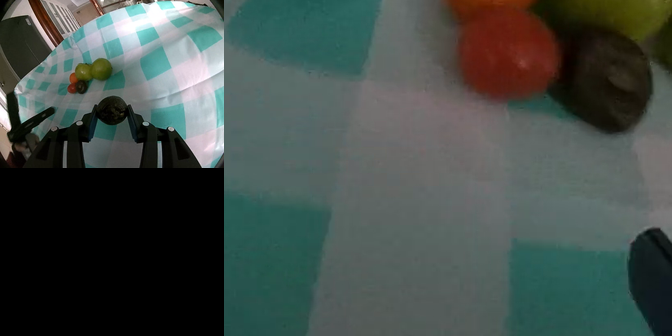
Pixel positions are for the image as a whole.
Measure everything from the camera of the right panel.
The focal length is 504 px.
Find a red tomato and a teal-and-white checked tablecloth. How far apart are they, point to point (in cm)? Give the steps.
Red tomato: pixel (507, 63), depth ≈ 17.8 cm
Teal-and-white checked tablecloth: pixel (280, 131), depth ≈ 16.4 cm
Offset in the image plane ≈ 8.1 cm
Depth offset = 17.8 - 16.4 = 1.4 cm
Straight-line distance = √(offset in the image plane² + depth offset²) = √(8.1² + 1.4²) = 8.2 cm
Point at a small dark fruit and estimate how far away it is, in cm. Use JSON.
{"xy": [611, 81], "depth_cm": 18.3}
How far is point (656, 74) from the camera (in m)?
0.22
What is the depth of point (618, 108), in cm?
18.4
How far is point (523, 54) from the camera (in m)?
0.18
